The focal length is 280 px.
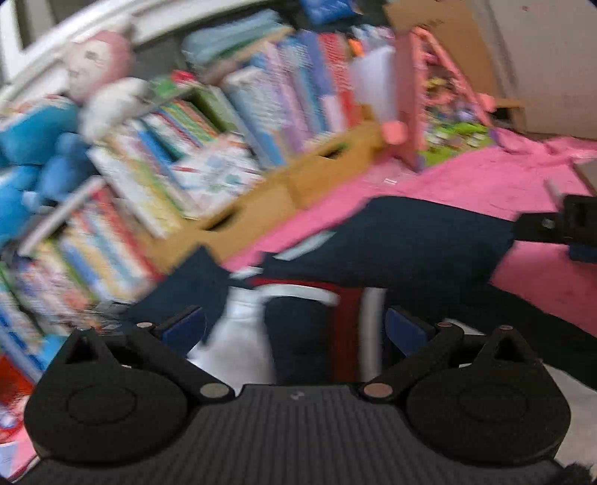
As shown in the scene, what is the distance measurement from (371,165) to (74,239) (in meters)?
0.537

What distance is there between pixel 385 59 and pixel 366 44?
6.0cm

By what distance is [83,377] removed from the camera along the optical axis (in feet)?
0.169

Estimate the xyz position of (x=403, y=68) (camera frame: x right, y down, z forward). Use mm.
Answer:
(177, -287, 373)

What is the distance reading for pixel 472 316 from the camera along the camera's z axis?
149mm

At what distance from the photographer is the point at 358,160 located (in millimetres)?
498

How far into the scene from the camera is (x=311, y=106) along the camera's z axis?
494 millimetres

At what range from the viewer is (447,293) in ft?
0.558

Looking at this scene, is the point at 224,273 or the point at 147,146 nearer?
the point at 224,273

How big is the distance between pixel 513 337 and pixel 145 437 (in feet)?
0.368

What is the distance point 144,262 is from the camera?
410mm

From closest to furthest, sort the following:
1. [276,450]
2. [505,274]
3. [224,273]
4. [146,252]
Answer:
[276,450], [505,274], [224,273], [146,252]

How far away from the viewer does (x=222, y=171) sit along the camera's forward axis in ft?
1.355

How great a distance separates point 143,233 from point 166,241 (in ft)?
0.149

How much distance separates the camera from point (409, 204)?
0.274 metres

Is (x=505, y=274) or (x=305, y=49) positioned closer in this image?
(x=505, y=274)

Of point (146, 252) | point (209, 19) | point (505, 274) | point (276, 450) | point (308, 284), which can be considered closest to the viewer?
point (276, 450)

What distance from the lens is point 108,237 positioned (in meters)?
0.381

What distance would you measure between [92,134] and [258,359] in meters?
0.451

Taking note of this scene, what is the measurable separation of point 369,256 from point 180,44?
2.003 feet

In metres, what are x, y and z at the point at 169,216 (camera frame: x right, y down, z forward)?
(-0.221, -0.045, 0.447)

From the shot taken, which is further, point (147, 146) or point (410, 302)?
point (147, 146)

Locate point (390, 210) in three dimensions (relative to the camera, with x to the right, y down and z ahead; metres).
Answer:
(0.098, -0.033, 0.283)
